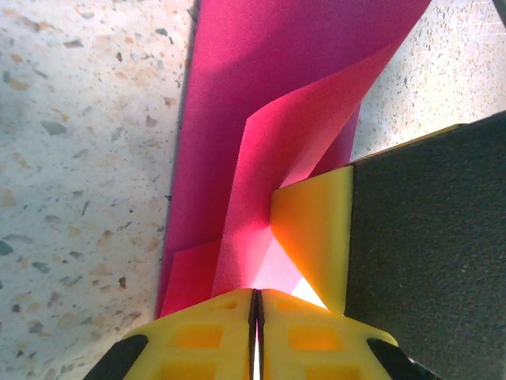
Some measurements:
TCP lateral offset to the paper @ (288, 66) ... 1 cm right
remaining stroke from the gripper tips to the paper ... 5 cm
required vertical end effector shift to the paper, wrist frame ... 6 cm up
